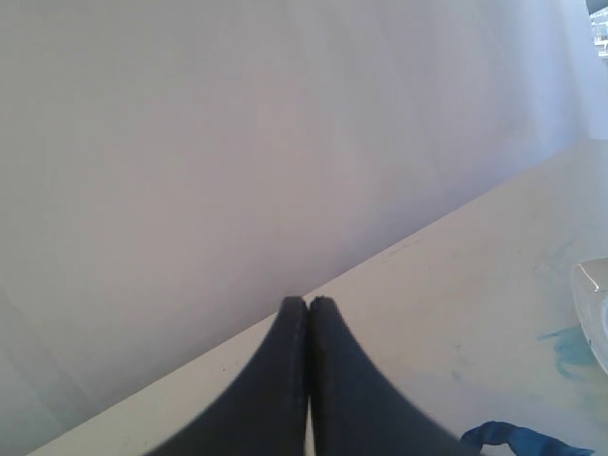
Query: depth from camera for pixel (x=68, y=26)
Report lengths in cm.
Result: Estimated at 62.5 cm.
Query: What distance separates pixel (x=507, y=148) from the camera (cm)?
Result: Looks like 96.8 cm.
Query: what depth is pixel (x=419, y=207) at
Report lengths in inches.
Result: It's roughly 36.6 in from the lens.
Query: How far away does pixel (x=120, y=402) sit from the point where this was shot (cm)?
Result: The camera is 76.4 cm from pixel (x=120, y=402).
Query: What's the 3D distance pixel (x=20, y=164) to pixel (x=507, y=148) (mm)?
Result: The distance is about 872 mm.
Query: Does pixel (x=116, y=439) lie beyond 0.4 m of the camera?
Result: yes
